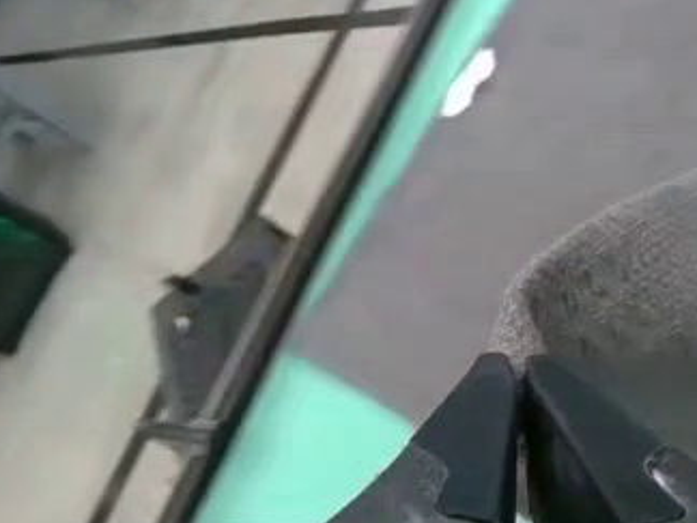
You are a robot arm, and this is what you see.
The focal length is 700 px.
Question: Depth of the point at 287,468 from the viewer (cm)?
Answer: Around 44.4 cm.

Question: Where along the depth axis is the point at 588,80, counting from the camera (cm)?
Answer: Around 43.7 cm.

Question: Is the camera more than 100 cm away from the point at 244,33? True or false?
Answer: True.

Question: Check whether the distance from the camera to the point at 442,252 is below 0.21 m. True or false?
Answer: False.

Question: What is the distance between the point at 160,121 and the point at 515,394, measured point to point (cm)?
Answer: Around 266.5 cm.

